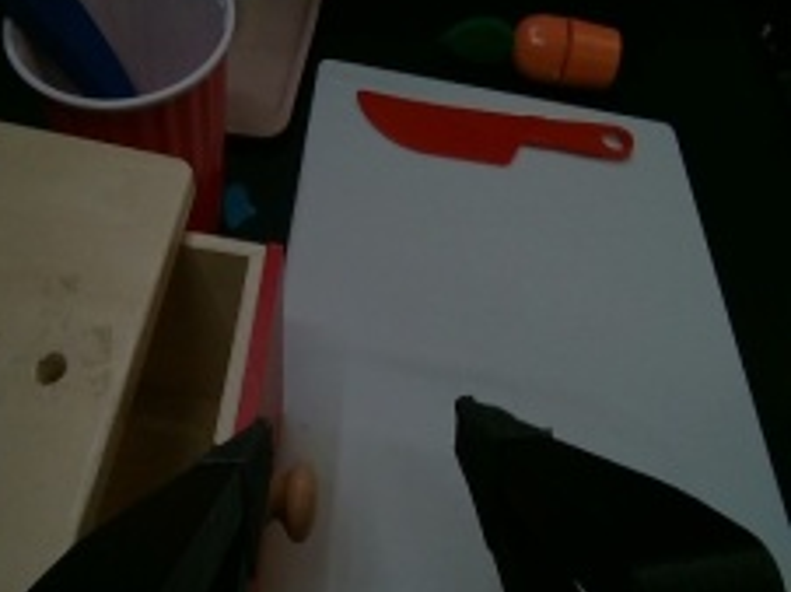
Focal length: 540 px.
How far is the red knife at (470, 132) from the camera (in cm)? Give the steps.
True size ≈ 18.6 cm
Edge pixels: (369, 119), (629, 154)
Size in the image = √((629 - 369)² + (154 - 119)²) = 262 px
Depth = focal length · true size / size in the image = 540 · 18.6 / 262 = 38.3 cm
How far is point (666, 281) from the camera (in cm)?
33.0
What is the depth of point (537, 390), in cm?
28.6
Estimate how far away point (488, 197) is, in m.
0.35
